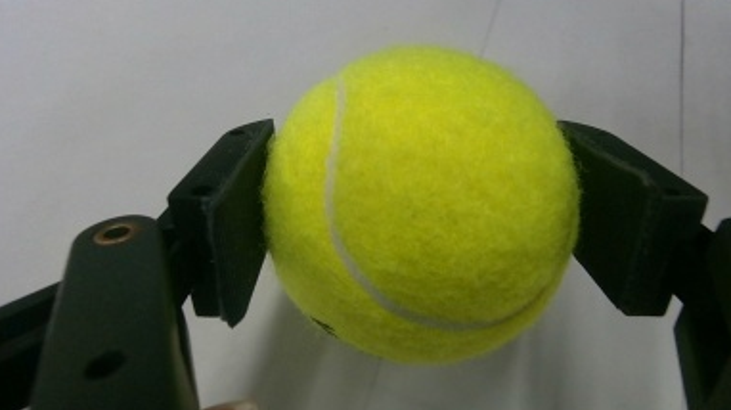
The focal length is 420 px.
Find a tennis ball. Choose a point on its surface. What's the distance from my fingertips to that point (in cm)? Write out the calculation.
Where the fingertips would meet: at (404, 167), depth ≈ 10.8 cm
Tennis ball: at (421, 184), depth ≈ 6.1 cm
Forward = object depth - fingertip depth = 6.1 - 10.8 = -4.7 cm
Right of the fingertips ≈ 0.1 cm
Down from the fingertips ≈ 0.4 cm
Straight-line distance = √(forward² + right² + down²) = √((-4.7)² + 0.1² + 0.4²) = 4.7 cm
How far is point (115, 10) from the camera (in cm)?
17.0
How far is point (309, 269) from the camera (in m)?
0.069
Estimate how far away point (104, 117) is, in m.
0.147
